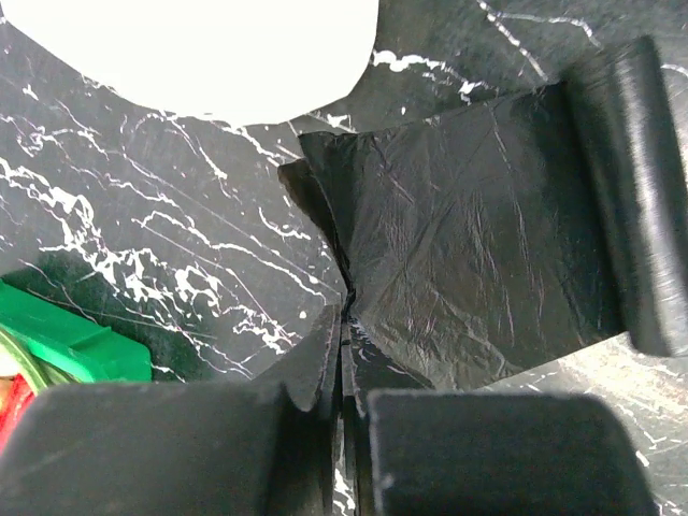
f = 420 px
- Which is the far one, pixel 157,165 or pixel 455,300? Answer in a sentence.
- Of the pair pixel 157,165 and pixel 455,300, the one farther out is pixel 157,165.
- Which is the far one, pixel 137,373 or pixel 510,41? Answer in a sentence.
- Of the pair pixel 137,373 and pixel 510,41, the one farther out is pixel 137,373.
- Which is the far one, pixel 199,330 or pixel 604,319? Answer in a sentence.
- Of the pair pixel 199,330 and pixel 604,319, the one farther out is pixel 199,330.
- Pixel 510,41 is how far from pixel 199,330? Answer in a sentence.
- Measured in 3D, the distance from pixel 199,330 to pixel 510,41 is 27.6 centimetres.
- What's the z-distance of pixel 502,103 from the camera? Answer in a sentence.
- Pixel 502,103 lies at roughly 19.4 centimetres from the camera.
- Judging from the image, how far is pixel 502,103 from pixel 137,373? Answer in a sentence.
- In the real scene, pixel 502,103 and pixel 137,373 are separated by 32.7 centimetres, point to point.
